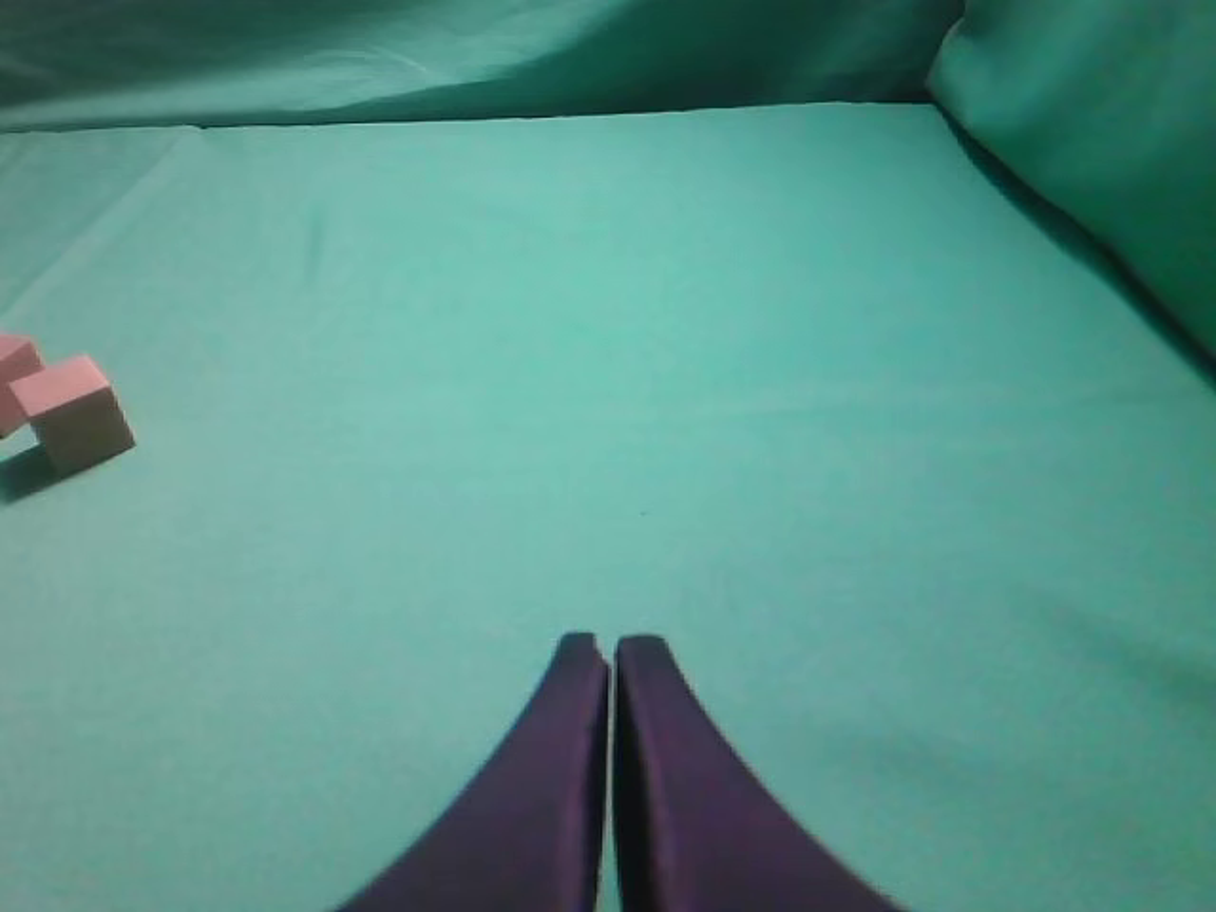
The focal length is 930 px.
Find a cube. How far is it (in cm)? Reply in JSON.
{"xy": [69, 403], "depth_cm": 34.7}
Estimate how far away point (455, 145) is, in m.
0.600
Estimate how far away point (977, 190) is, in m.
0.504
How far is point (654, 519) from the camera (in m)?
0.317
